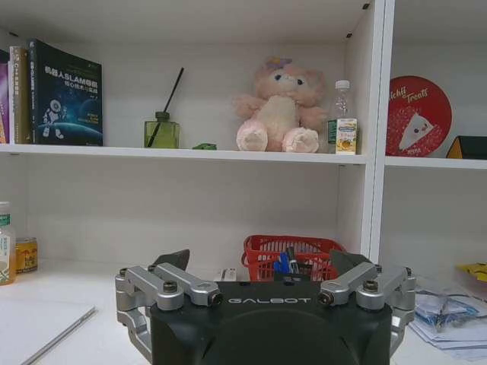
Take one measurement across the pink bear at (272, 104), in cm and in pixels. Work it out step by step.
Real size ≈ 21.8 cm
Edges: (234, 103), (316, 106)
Apparent size = √((316 - 234)² + (106 - 103)²) = 82 px
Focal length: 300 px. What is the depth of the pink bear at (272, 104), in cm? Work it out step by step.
Distance from the camera = focal length × real size / apparent size = 300 × 21.8 / 82 = 79.8 cm
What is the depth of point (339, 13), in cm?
68.2
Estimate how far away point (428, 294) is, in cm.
66.0
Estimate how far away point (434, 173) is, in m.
0.838
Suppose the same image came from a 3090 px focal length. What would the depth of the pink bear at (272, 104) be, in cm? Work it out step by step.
Distance from the camera = focal length × real size / apparent size = 3090 × 21.8 / 82 = 821.5 cm
